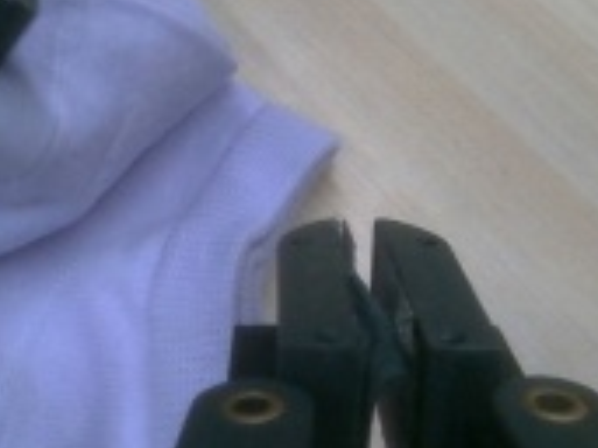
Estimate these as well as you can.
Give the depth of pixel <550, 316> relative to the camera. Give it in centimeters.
13.6

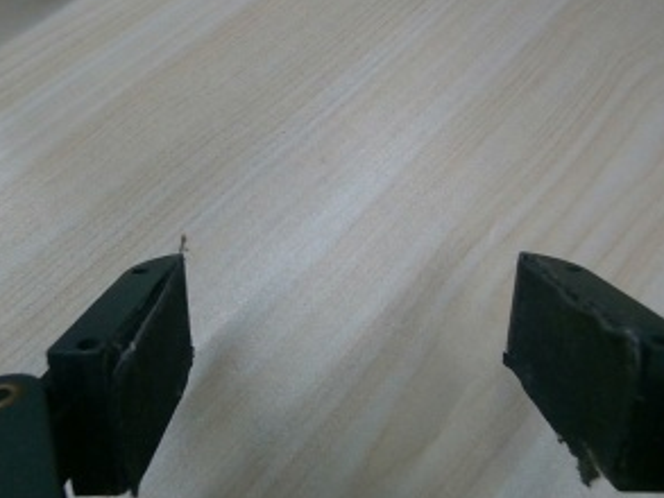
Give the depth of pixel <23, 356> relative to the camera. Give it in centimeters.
11.6

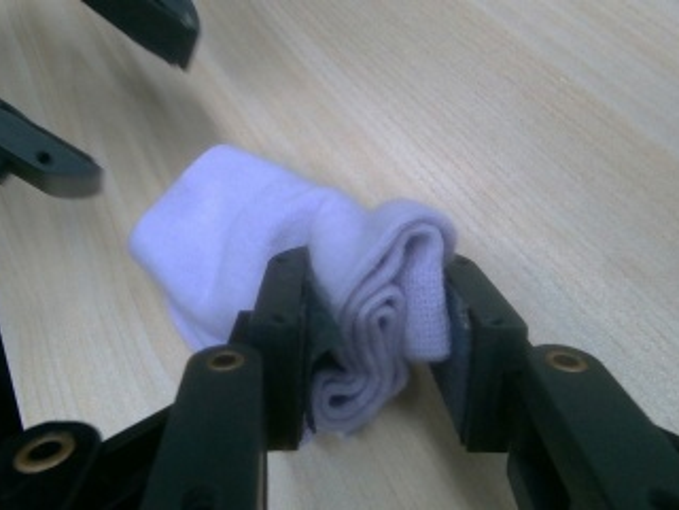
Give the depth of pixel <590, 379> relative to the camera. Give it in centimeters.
6.3

